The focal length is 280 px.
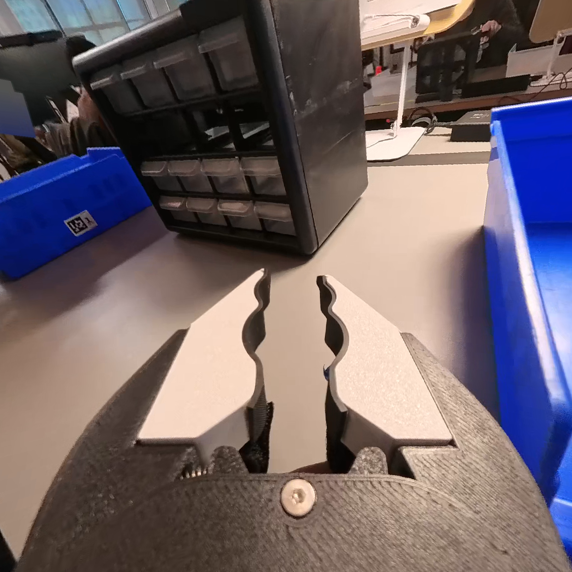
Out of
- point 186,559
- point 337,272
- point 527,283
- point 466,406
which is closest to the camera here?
point 186,559

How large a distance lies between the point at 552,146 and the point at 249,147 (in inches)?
10.51

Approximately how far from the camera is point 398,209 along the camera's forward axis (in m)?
0.357

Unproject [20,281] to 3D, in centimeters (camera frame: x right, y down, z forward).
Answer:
(-41.1, -0.4, 46.5)

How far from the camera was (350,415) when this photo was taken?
0.067m

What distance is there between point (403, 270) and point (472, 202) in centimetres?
14.8

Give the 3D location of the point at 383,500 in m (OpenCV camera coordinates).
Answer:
(0.017, 0.038, 0.047)

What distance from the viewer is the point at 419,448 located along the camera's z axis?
0.060 metres

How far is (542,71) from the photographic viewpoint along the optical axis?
4.339 ft

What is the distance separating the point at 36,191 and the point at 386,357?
1.871 ft

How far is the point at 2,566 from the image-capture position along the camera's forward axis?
20.6 cm

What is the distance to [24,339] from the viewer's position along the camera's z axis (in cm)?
33.8

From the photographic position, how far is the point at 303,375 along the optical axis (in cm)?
20.7

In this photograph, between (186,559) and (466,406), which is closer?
(186,559)

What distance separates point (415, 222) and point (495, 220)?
14.3 centimetres

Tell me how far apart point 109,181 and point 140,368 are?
41.6 cm

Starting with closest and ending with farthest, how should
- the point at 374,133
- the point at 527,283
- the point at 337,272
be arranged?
the point at 527,283 → the point at 337,272 → the point at 374,133

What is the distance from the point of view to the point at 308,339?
0.232 meters

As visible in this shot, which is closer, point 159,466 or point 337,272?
point 159,466

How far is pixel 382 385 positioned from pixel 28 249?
586 mm

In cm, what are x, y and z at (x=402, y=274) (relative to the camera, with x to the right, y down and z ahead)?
(11.1, -1.0, 26.3)

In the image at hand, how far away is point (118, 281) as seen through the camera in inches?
15.37
